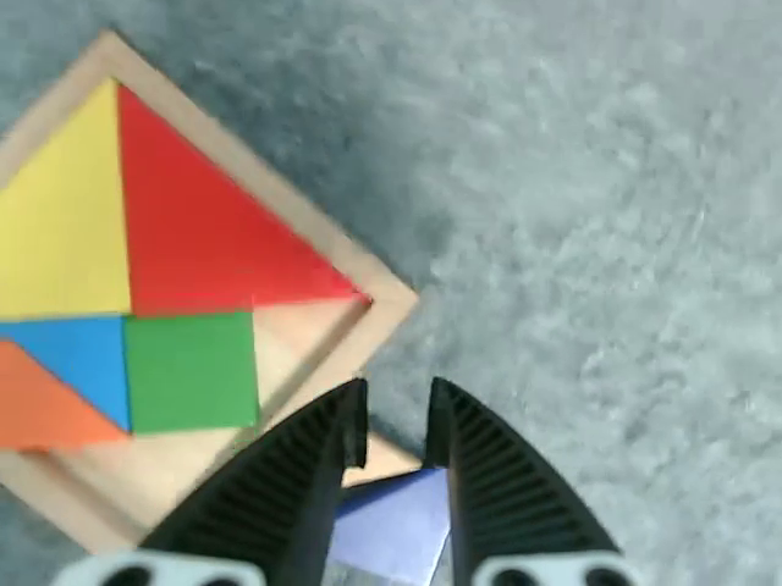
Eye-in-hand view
Operator: What's the grasp width for the green square @ [191, 363] in inches?
Robot: Roughly 1.4 in
Operator: Not the pixel distance, the real one: how far is the green square @ [191, 363] from the yellow triangle @ [64, 249] in inches?
Robot: Roughly 1.9 in
